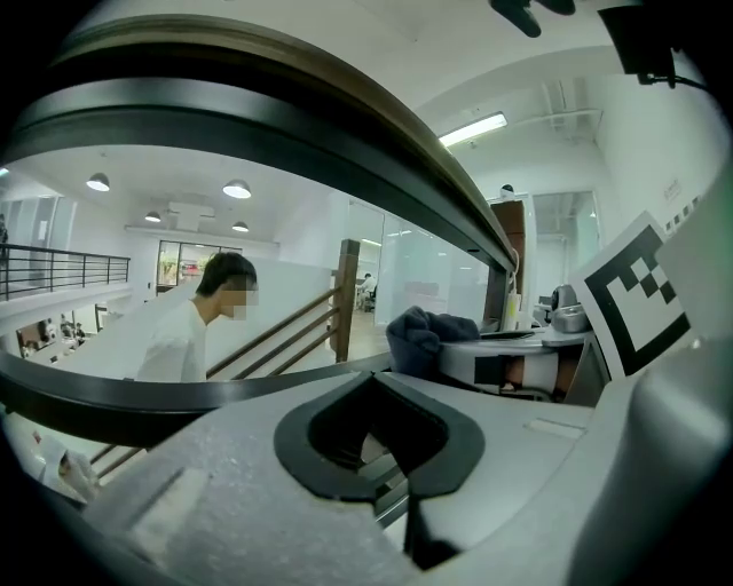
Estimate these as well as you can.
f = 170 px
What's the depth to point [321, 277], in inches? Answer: 63.1in.
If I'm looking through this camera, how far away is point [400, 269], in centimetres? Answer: 360.5cm.
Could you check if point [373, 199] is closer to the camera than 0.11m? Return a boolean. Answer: False
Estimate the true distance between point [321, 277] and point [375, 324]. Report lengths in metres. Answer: 2.109m.
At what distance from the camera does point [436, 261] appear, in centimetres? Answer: 293.0cm.
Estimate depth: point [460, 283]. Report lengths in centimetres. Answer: 255.2cm.
